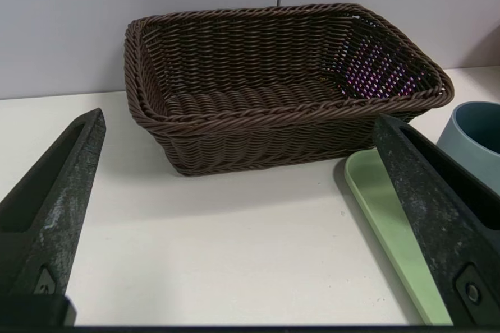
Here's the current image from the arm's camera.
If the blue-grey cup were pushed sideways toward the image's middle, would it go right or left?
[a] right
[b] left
[b]
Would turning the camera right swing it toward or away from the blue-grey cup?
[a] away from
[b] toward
[b]
